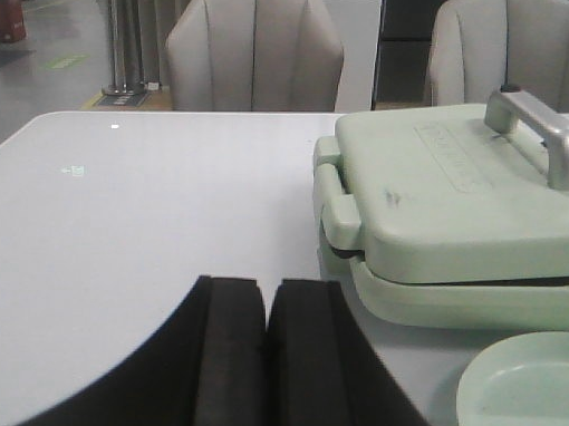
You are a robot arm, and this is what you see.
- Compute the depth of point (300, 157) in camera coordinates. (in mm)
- I'd say 734 mm.
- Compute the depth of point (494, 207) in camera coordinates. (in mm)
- I'd say 368 mm.
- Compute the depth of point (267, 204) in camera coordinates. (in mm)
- I'd say 603 mm.
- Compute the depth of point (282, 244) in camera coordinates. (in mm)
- I'd say 525 mm.
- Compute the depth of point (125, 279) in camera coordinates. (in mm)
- I'd say 465 mm.
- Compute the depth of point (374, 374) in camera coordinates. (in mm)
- I'd say 86 mm.
